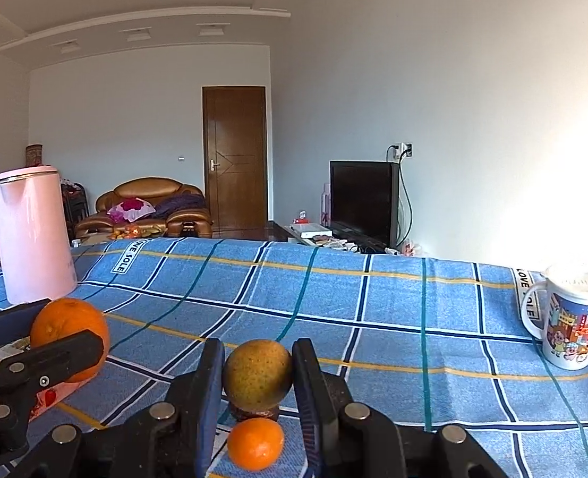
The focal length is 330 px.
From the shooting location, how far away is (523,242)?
1013 mm

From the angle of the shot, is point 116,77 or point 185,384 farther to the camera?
point 116,77

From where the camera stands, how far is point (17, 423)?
0.212 feet

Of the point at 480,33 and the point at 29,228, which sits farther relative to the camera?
the point at 480,33

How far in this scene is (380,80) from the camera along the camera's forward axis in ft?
6.006

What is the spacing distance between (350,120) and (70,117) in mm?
3696

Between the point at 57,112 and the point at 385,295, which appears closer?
the point at 385,295

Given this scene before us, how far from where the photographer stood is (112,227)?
121.12 inches

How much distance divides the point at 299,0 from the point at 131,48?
2384 millimetres

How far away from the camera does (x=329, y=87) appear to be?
8.349 feet

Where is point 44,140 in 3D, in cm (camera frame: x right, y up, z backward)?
(-336.9, 146.4, -339.9)

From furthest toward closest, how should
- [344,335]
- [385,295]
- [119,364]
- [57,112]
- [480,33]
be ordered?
[57,112] → [480,33] → [385,295] → [344,335] → [119,364]

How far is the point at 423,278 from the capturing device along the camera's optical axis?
40.1cm

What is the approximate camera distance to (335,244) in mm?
2005

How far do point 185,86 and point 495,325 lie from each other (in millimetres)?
4547

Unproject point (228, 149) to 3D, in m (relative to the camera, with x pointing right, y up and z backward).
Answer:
(-0.883, 1.254, -4.366)

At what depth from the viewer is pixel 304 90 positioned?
3108 millimetres

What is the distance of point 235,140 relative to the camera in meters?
4.376

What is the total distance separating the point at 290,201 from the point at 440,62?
2732 millimetres

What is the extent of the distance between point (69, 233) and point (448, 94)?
3.814 meters

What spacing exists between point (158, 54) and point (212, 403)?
4814 mm

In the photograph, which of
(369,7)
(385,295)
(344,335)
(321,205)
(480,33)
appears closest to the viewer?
(344,335)

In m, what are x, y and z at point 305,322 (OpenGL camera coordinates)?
(0.015, -0.097, -0.374)
